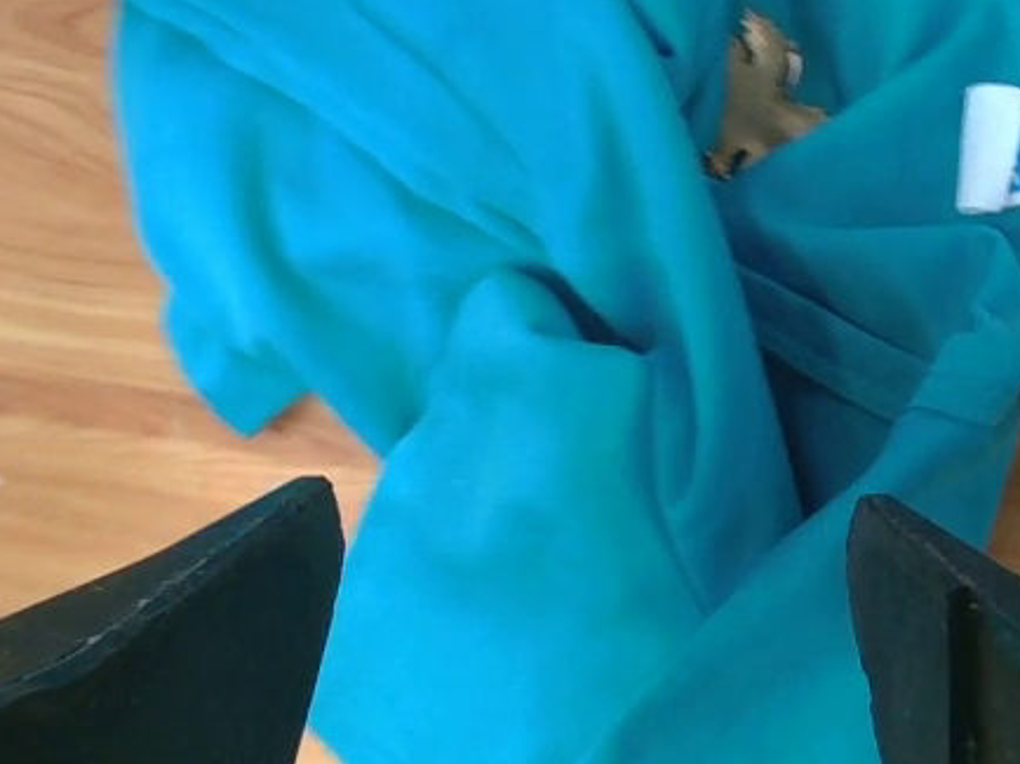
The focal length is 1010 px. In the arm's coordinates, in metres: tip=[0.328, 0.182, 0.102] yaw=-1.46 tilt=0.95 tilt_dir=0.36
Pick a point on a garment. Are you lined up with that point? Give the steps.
Garment: pixel (642, 353)
Going straight down, the gripper lands at: (666, 487)
Gap right in the image ≈ -0.005 m
Gap up in the image ≈ 0.025 m
Image right, in the arm's axes = (cos(yaw), sin(yaw)) = (cos(-1.46), sin(-1.46)) = (0.111, -0.994)
Image up, in the arm's axes = (-sin(yaw), cos(yaw)) = (0.994, 0.111)
Move = gap right × image right + gap up × image up = -0.005 × (0.111, -0.994) + 0.025 × (0.994, 0.111) = (0.024, 0.008) m
Target = tip + move = (0.328, 0.182) + (0.024, 0.008) = (0.352, 0.190) m
Distance to move = √(0.024² + 0.008²) = 0.025 m
Lined up (within 0.02 m)? 0.025 ≥ 0.02, so no
